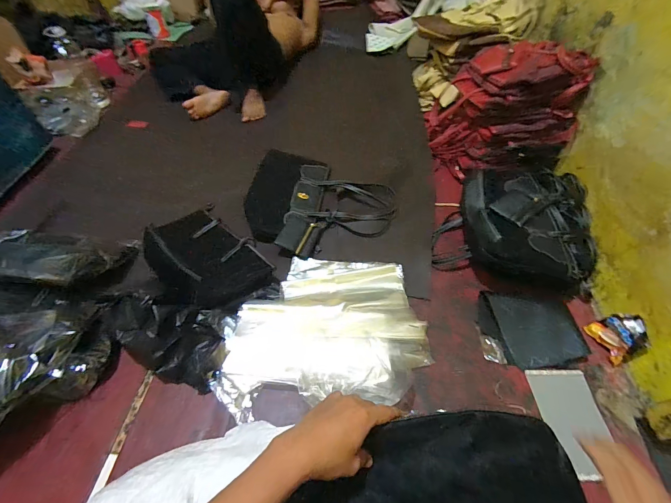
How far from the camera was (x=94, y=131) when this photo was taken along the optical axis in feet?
4.158

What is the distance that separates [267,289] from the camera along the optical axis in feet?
2.688

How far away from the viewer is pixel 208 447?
0.500 m

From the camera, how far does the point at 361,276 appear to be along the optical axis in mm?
883

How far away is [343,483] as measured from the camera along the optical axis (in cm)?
41.2

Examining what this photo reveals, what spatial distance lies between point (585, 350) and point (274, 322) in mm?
732

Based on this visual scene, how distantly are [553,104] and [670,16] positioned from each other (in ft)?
0.949

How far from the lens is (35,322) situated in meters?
0.657

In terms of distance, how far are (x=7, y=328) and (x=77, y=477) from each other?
34.9cm

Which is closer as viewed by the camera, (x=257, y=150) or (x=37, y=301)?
(x=37, y=301)

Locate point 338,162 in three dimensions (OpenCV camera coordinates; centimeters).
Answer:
(1.0, -32.8, 116.2)

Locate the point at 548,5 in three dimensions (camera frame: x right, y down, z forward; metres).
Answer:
(0.895, -1.035, 1.333)

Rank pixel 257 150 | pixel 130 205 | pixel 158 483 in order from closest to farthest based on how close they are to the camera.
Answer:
1. pixel 158 483
2. pixel 130 205
3. pixel 257 150

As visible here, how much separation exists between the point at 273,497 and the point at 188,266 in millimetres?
564

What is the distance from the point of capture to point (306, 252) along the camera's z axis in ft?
3.054

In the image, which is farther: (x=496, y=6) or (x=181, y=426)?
(x=496, y=6)

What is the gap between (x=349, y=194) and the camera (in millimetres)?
1078

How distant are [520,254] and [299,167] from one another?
75.5 cm

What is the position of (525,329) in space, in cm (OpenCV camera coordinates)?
(46.7, 19.2, 77.8)

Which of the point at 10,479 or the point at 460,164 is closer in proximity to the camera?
the point at 10,479

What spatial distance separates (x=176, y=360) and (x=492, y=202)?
92.0cm

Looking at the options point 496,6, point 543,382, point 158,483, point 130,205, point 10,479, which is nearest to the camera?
point 158,483

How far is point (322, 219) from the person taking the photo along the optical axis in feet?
3.276
